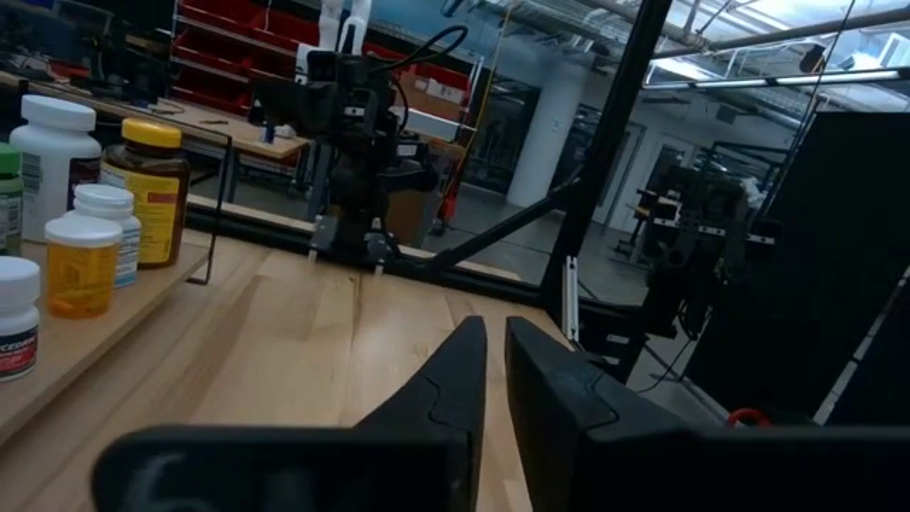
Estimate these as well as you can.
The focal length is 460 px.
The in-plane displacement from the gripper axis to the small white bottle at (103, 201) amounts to 298 mm to the left and 25 mm down.
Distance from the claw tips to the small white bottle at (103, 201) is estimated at 399 mm.
